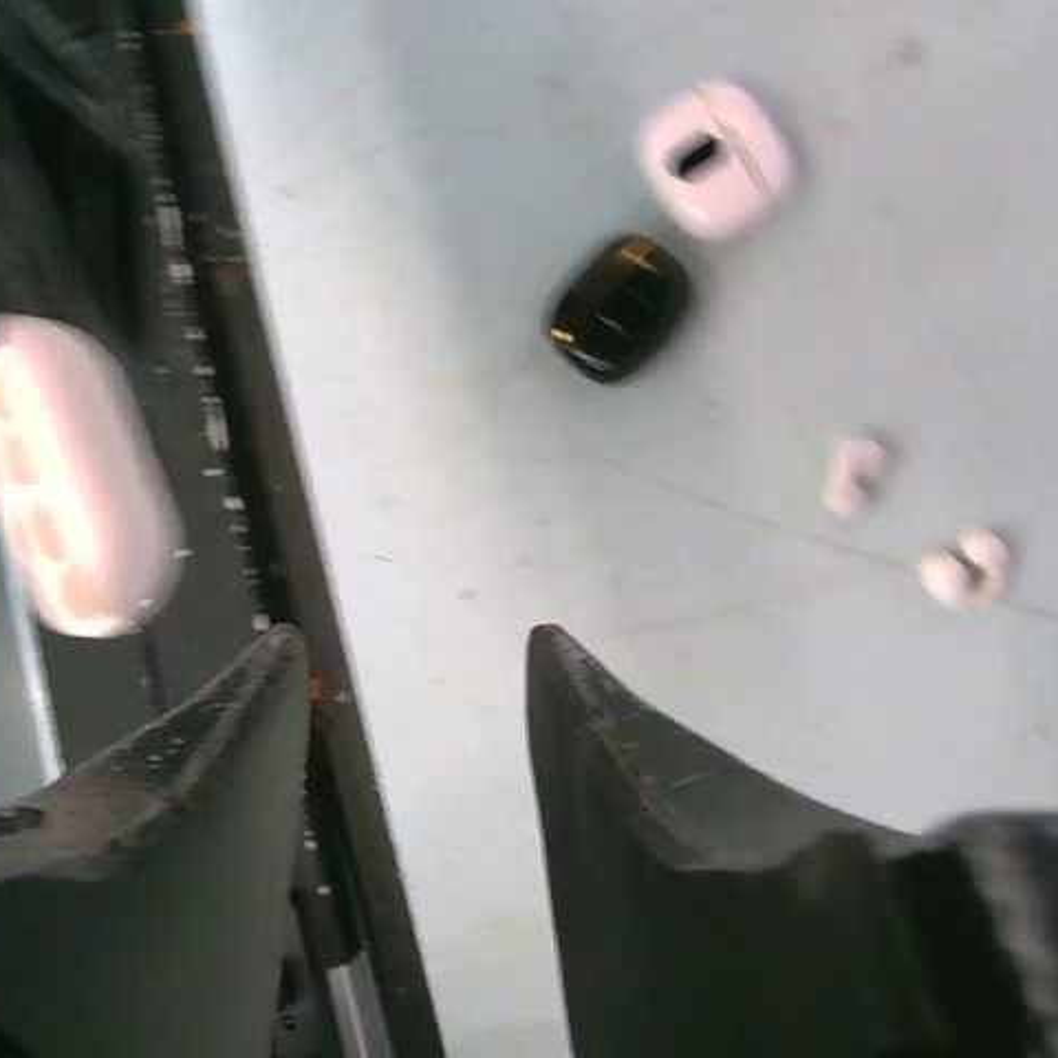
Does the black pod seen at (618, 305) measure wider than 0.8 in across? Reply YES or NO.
YES.
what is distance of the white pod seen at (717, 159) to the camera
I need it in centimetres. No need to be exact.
Maybe 33 cm.
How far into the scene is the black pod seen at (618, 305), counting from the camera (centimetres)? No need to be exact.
Depth: 34 cm.
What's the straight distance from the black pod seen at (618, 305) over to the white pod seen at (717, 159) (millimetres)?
61 mm or so.
